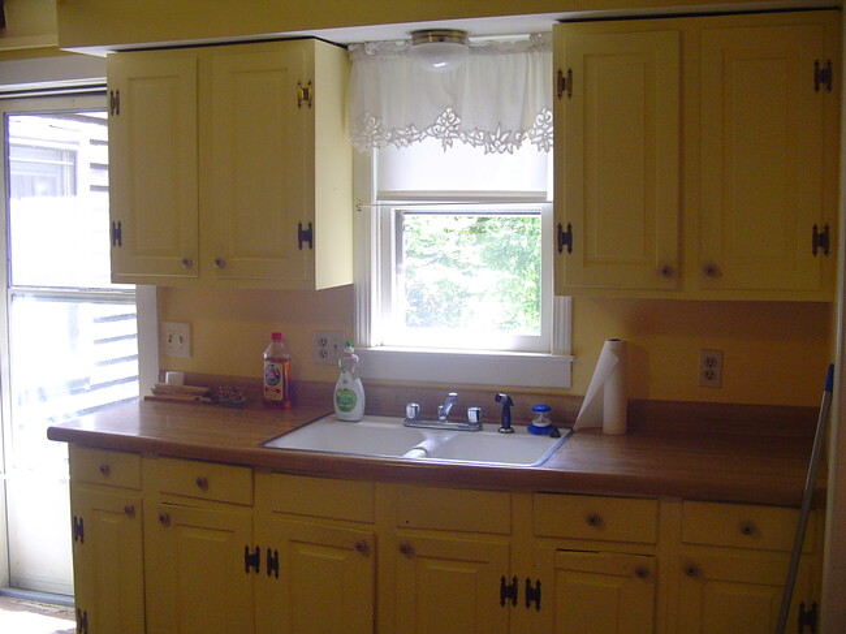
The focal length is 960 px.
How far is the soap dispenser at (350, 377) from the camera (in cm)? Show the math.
Opposite edges: (349, 342), (349, 422)
Real size ≈ 25.2 cm
Size in the image = 422 - 342 = 80 px
Distance from the camera = focal length · real size / size in the image = 960 · 25.2 / 80 = 302.4 cm
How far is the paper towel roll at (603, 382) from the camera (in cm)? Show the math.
Opposite edges: (615, 338), (604, 433)
Real size ≈ 27.8 cm
Size in the image = √((615 - 604)² + (433 - 338)²) = 96 px
Distance from the camera = focal length · real size / size in the image = 960 · 27.8 / 96 = 278.0 cm
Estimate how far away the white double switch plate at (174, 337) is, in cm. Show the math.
Opposite edges: (176, 321), (176, 357)
Real size ≈ 12.9 cm
Size in the image = 357 - 321 = 36 px
Distance from the camera = focal length · real size / size in the image = 960 · 12.9 / 36 = 344.0 cm
